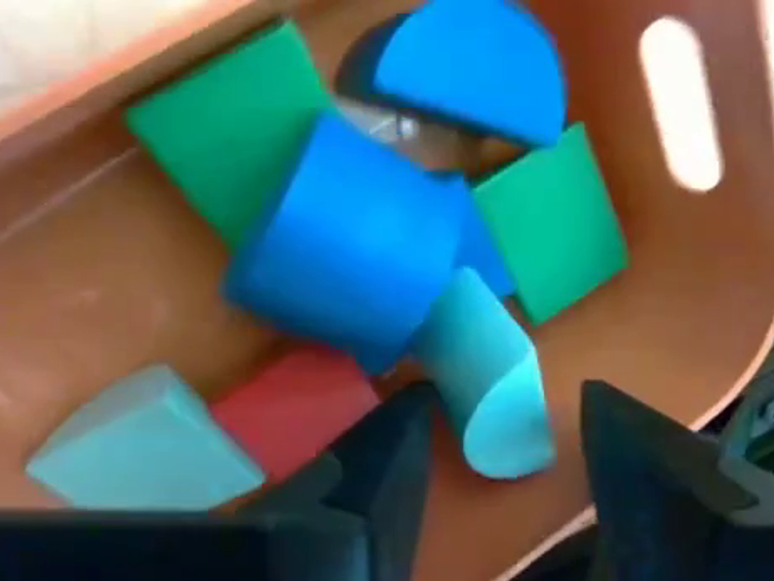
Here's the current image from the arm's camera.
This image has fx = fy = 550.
Cutting the print down the middle and keeping only the left piece, would you still have most of the green block at <224, 125>? yes
From the camera's view, which side of the green block at <224, 125> faces away from the blue block at <474, 350>, left or right, so a sideways reach there won't hit the blue block at <474, 350>? left
With left and right reversed by mistake, which of the blue block at <474, 350> or the red block at <287, 412> would be picked as 'the one on the right'? the red block
Does moving the orange bin at <71, 259> to the image centre require decreasing its x-coordinate? no
